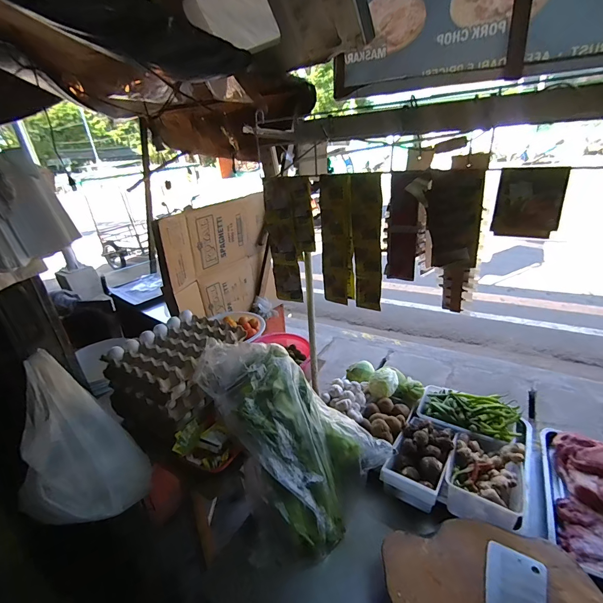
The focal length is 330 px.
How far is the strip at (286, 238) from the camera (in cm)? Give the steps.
Opposite edges: (284, 176), (298, 301)
Real span ≈ 33.5 cm
Apparent span = √((298 − 284)² + (301 − 176)²) = 126 px
Depth = focal length × real span / apparent span = 330 × 33.5 / 126 = 87.7 cm
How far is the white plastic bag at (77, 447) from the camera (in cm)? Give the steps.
Opposite edges: (45, 350), (45, 523)
Real span ≈ 37.2 cm
Apparent span = 523 − 350 = 173 px
Depth = focal length × real span / apparent span = 330 × 37.2 / 173 = 71.0 cm
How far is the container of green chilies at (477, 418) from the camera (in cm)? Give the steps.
Opposite edges: (420, 401), (524, 431)
Real span ≈ 32.7 cm
Apparent span = √((524 − 420)² + (431 − 401)²) = 108 px
Depth = focal length × real span / apparent span = 330 × 32.7 / 108 = 99.9 cm
